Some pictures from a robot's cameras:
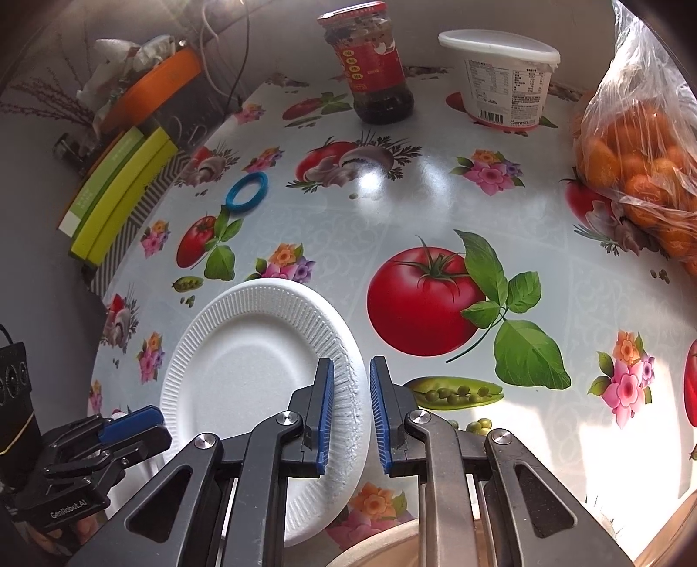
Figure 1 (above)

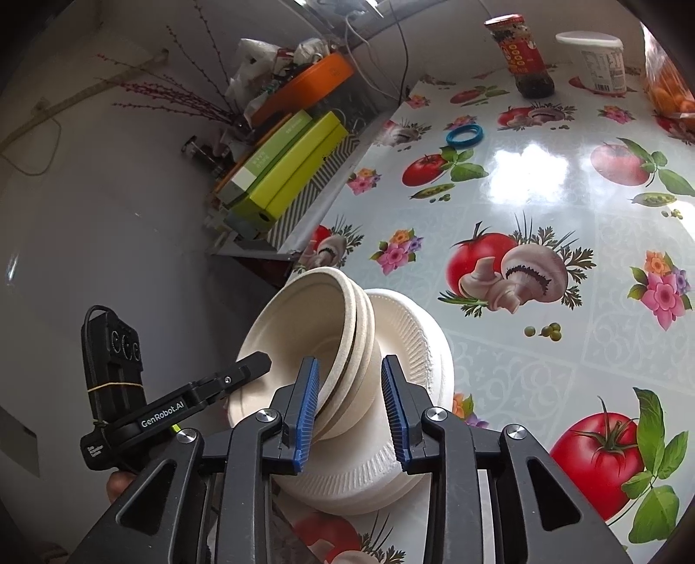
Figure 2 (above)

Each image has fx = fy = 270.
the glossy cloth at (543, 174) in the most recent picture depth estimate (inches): 7
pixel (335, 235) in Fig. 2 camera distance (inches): 14
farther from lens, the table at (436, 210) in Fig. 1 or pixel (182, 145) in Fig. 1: pixel (182, 145) in Fig. 1
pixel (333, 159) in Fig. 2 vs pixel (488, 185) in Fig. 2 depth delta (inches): 11
